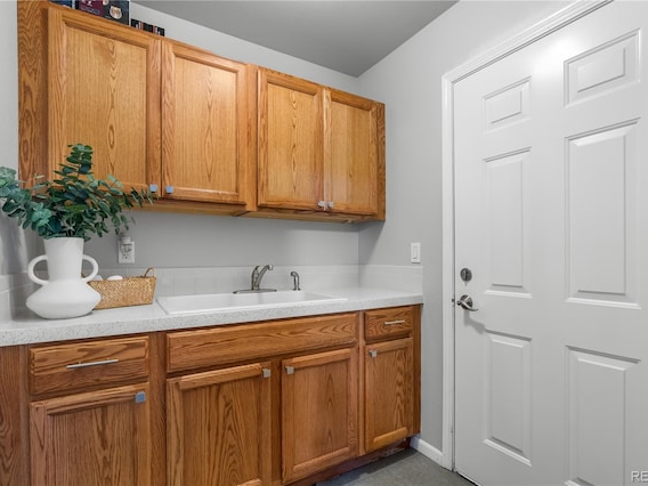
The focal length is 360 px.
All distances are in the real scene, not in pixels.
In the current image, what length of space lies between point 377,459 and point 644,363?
1367 millimetres

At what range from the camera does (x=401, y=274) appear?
7.28 feet

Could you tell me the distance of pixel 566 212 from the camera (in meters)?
1.38

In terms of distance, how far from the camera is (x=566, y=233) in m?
1.38

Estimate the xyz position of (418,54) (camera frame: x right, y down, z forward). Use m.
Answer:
(0.56, -1.11, 2.10)

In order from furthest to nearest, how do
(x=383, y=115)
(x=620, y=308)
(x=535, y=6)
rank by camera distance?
(x=383, y=115), (x=535, y=6), (x=620, y=308)

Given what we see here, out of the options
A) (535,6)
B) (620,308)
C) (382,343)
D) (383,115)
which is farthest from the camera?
(383,115)

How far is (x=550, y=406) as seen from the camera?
1418 millimetres

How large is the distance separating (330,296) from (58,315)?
4.02 ft

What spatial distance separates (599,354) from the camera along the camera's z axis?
1273 millimetres

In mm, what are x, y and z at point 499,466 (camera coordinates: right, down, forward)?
(802, 1019, 1610)

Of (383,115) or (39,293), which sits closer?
(39,293)

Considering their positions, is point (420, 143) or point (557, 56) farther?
point (420, 143)

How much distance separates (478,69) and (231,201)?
1.39 meters

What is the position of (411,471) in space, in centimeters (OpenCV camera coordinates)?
(45, 118, 184)

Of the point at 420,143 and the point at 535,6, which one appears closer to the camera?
the point at 535,6

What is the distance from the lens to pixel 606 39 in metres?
1.25

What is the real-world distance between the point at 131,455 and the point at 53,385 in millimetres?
373

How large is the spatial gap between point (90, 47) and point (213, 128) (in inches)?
22.1

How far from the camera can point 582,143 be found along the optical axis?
1.33 m

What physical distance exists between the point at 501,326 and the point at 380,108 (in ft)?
5.02

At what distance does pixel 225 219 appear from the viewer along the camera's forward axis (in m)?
2.16

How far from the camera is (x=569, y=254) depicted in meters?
1.37
